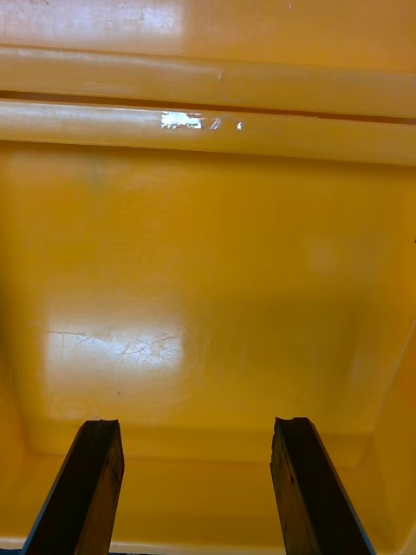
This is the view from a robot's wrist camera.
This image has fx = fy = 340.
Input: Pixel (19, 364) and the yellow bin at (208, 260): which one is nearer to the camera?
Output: The yellow bin at (208, 260), I think.
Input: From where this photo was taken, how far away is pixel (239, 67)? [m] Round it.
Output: It's 0.12 metres away.
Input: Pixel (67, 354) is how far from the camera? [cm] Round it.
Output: It's about 26 centimetres away.
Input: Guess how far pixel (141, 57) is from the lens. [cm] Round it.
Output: That's 12 centimetres.
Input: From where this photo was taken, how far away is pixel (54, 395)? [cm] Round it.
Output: It's roughly 27 centimetres from the lens.
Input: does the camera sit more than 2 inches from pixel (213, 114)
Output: Yes.
